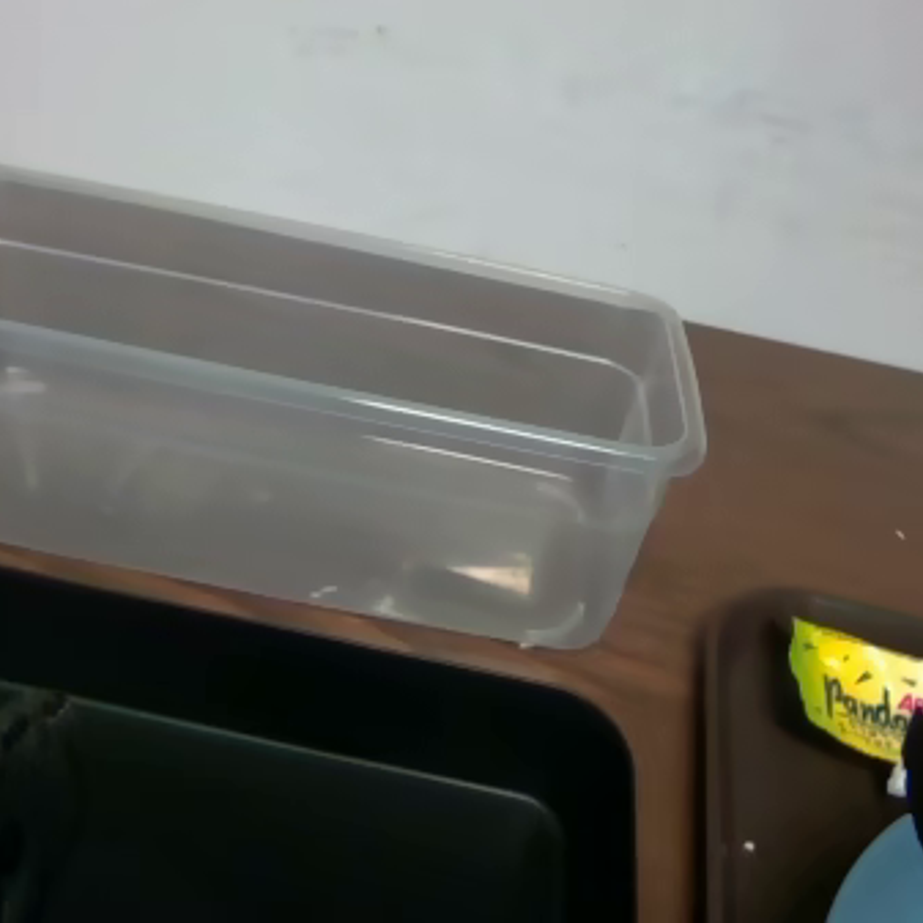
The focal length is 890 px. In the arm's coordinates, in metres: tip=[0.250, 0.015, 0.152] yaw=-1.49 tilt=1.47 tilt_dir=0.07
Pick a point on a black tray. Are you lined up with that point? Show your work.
Black tray: pixel (330, 781)
Where the gripper would land if it went straight down: below the picture
Offset right in the picture ≈ -0.021 m
Offset up in the picture ≈ 0.108 m
Picture right, in the arm's axes = (cos(yaw), sin(yaw)) = (cos(-1.49), sin(-1.49)) = (0.081, -0.997)
Picture up, in the arm's axes = (-sin(yaw), cos(yaw)) = (0.997, 0.081)
Move = offset right × picture right + offset up × picture up = -0.021 × (0.081, -0.997) + 0.108 × (0.997, 0.081) = (0.106, 0.030) m
Target = tip + move = (0.250, 0.015) + (0.106, 0.030) = (0.356, 0.045) m
Distance to move = √(0.106² + 0.030²) = 0.110 m
Lined up (within 0.02 m)? 0.110 ≥ 0.02, so no
